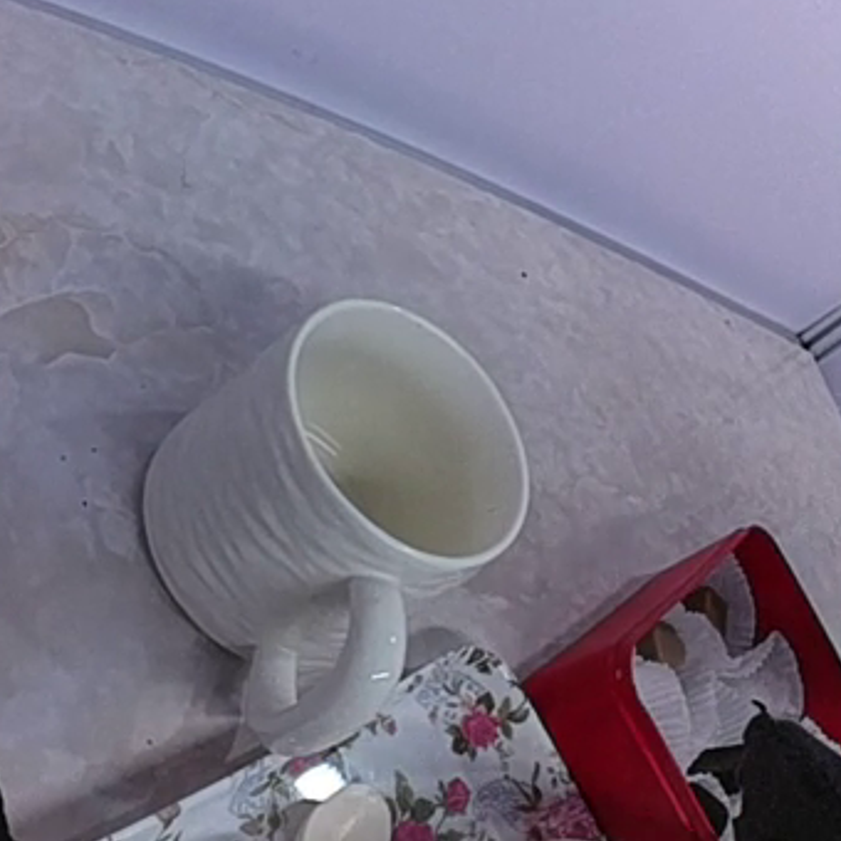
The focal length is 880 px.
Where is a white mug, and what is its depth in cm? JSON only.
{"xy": [399, 436], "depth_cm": 29.9}
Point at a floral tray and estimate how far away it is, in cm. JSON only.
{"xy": [471, 775], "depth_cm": 29.2}
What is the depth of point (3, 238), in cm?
30.5
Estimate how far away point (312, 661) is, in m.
0.255
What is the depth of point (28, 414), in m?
0.273
